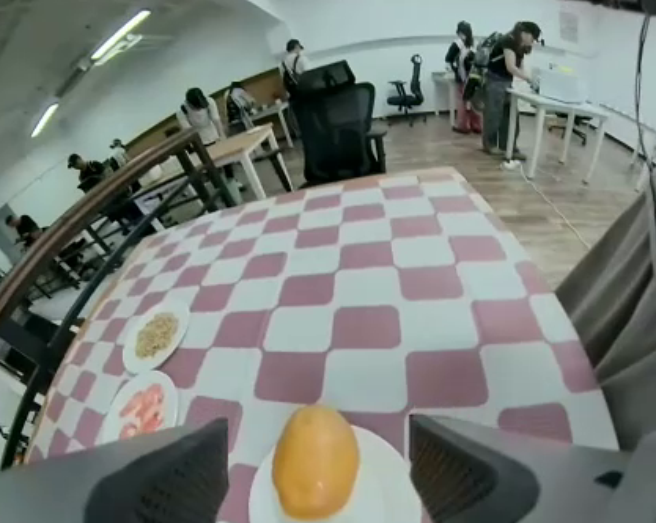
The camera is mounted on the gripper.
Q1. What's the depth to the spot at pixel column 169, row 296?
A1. 43.2 cm

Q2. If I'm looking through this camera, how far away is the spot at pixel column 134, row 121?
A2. 395.3 cm

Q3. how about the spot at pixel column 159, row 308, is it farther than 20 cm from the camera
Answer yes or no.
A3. yes

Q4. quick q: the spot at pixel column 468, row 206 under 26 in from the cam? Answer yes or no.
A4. yes

